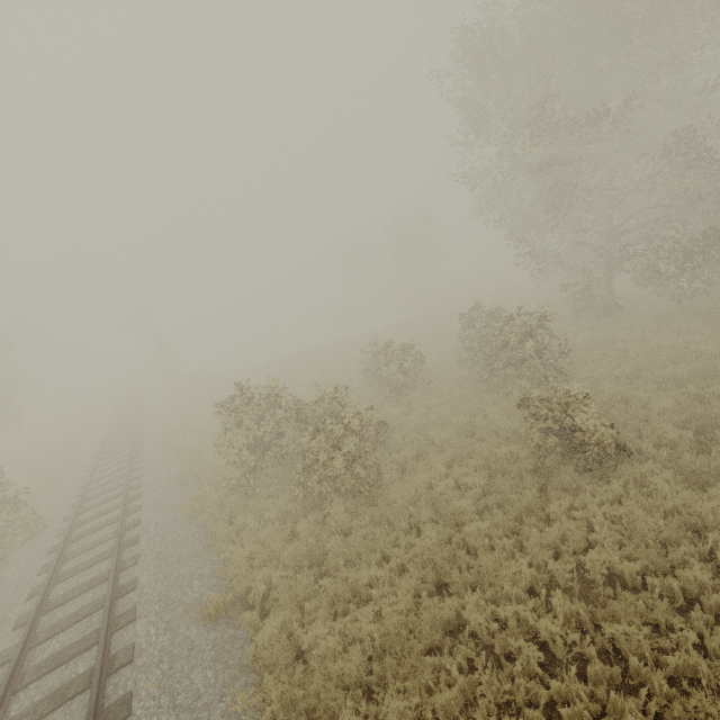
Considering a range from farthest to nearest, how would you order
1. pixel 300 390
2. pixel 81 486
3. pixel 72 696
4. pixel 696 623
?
pixel 300 390 → pixel 81 486 → pixel 72 696 → pixel 696 623

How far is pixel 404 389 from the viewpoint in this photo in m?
16.9

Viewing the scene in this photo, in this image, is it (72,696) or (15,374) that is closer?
(72,696)

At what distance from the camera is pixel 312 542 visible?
320 inches

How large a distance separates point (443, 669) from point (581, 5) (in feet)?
71.8

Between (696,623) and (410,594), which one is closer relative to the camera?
(696,623)

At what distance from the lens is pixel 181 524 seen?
10.4 m

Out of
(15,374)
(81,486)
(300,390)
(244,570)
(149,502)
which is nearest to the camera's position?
(244,570)

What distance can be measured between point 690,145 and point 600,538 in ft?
52.8

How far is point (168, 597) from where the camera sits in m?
7.76

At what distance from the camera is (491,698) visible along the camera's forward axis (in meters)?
4.65

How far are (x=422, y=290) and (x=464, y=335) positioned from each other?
3125 cm

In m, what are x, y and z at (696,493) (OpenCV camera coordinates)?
(6.62, 2.62, 7.07)

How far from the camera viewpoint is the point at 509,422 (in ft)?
35.0

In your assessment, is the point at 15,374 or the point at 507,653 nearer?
the point at 507,653

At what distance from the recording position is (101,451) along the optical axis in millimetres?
18969

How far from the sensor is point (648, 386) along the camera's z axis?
10883mm

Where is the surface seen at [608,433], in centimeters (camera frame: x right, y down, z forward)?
(547, 162, 794)

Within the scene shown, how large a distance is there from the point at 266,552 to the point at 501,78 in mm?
22174

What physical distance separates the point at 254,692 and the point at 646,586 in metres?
6.45

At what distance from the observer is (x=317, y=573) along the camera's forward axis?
7691 millimetres

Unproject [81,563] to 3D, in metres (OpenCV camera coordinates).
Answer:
(-7.40, 5.40, 9.57)

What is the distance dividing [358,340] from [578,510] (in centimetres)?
2625
